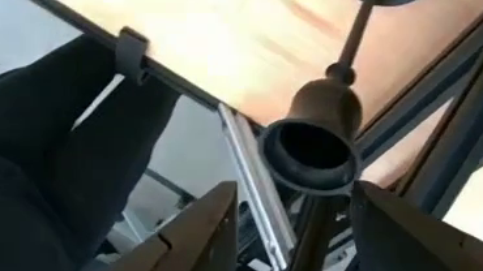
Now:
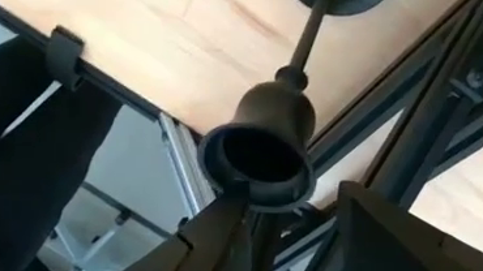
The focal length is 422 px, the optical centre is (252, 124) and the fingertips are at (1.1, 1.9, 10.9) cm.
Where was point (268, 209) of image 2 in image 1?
[322, 192]
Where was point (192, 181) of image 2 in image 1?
[251, 168]
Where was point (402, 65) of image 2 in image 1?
[454, 52]
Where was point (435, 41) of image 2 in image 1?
out of view
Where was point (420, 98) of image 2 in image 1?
[470, 86]
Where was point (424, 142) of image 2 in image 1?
[473, 131]
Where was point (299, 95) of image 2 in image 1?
[347, 90]
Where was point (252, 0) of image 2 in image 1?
out of view
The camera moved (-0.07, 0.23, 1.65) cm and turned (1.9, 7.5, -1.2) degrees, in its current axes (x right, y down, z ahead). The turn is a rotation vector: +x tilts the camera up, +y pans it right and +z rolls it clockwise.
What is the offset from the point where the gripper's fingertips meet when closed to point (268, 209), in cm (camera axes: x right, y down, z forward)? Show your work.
Same point in image 1: (322, 192)
Lens distortion: small
Corrected for the turn = (322, 192) rotated by (-1.9, -7.5, 1.2) degrees = (265, 206)
Parallax in x = 265 - 268 = -3 px, too small to triangulate
Depth by eye ≈ 11.5 cm
Right of the camera = (x - centre x) * depth / focal length = (268 - 252) * 11.5 / 422 = 0.4 cm
Down from the camera = (y - centre y) * depth / focal length = (209 - 124) * 11.5 / 422 = 2.3 cm
From the fingertips = (right, down, depth) - fingertips = (0.4, 2.3, 11.5) - (1.1, 1.9, 10.9) = (-0.7, 0.4, 0.6) cm
Is that point where the fingertips would close? yes
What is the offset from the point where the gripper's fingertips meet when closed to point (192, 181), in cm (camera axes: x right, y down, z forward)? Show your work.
Same point in image 1: (251, 168)
Lens distortion: small
Corrected for the turn = (251, 168) rotated by (-1.9, -7.5, 1.2) degrees = (194, 182)
Parallax in x = 194 - 192 = 2 px, too small to triangulate
Depth by eye ≈ 33.7 cm
Right of the camera = (x - centre x) * depth / focal length = (192 - 252) * 33.7 / 422 = -4.8 cm
Down from the camera = (y - centre y) * depth / focal length = (181 - 124) * 33.7 / 422 = 4.6 cm
From the fingertips = (right, down, depth) - fingertips = (-4.8, 4.6, 33.7) - (1.1, 1.9, 10.9) = (-5.9, 2.7, 22.8) cm
Is that point where the fingertips would close? no
